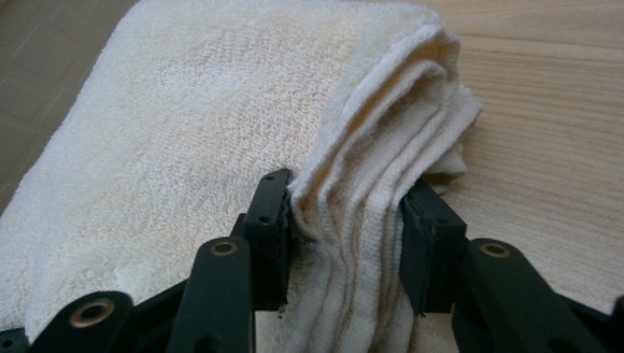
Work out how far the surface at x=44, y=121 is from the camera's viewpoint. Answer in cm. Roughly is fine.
22 centimetres

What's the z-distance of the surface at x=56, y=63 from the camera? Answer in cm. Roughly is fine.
22 centimetres

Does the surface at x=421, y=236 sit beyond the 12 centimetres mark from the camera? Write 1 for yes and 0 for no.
0

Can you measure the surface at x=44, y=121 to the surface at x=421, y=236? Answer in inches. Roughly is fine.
10 inches

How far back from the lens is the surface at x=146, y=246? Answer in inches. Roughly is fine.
3 inches

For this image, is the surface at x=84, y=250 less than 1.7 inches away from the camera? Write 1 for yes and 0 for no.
0

